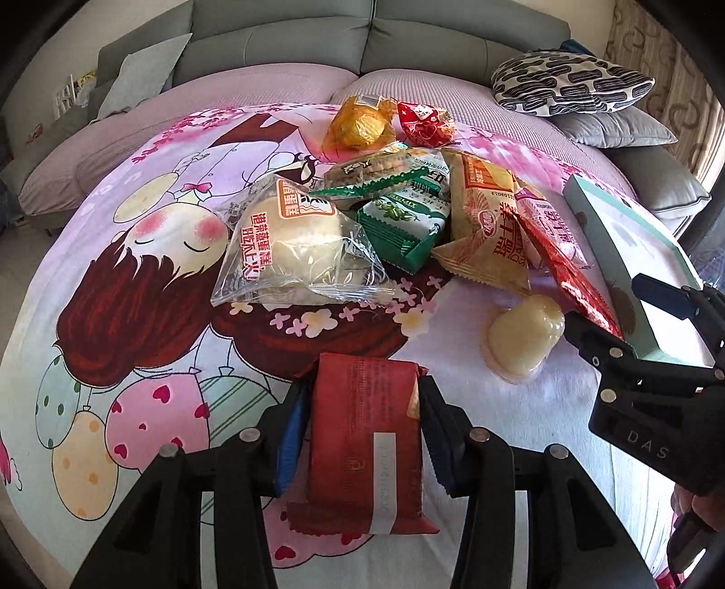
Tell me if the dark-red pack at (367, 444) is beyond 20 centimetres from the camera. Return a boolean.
false

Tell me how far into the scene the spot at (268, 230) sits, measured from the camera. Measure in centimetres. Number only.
10.9

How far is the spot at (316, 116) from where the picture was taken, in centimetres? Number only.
28.2

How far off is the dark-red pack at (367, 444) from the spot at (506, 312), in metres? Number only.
0.102

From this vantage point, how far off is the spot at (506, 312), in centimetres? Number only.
13.8

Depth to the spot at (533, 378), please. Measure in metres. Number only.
0.131

